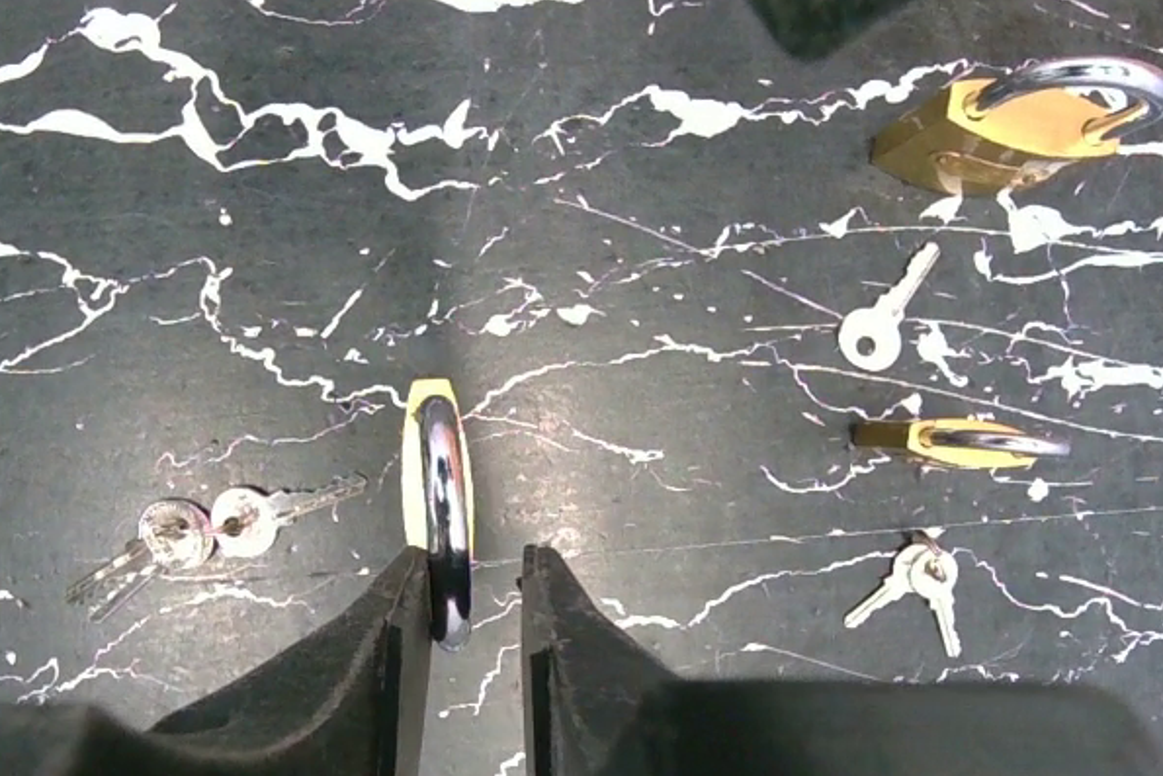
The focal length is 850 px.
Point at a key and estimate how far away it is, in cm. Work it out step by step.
Position in the image: (894, 587)
Opposite edges: (861, 624), (926, 546)
Apparent span = sqrt((926 - 861)^2 + (624 - 546)^2) = 102 px
True span ≈ 3.1 cm
Depth = focal length * true span / apparent span = 850 * 3.1 / 102 = 25.8 cm
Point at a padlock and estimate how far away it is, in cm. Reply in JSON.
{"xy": [986, 141], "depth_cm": 21.4}
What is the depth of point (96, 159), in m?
0.232
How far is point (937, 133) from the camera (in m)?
0.221
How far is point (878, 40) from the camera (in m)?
0.249
